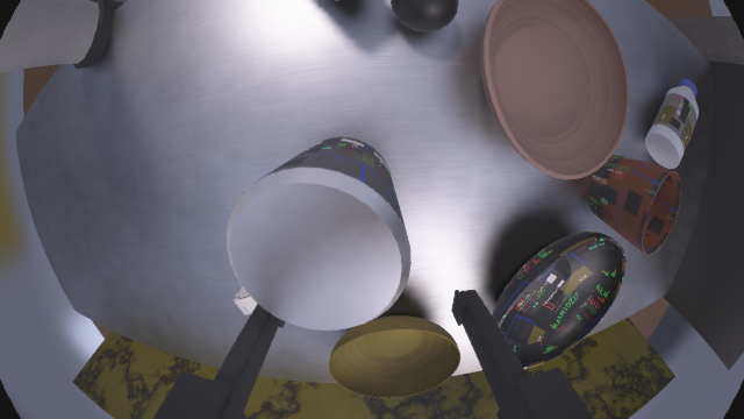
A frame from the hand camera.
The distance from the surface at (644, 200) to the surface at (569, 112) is 0.10 m.
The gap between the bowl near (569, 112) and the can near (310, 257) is 0.07 m.
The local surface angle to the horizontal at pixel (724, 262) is 90 degrees.
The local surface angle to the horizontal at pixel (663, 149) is 90 degrees.
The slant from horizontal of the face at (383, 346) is 0 degrees.
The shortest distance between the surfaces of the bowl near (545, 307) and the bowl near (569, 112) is 0.05 m.
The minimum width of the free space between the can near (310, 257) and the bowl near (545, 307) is 0.12 m.
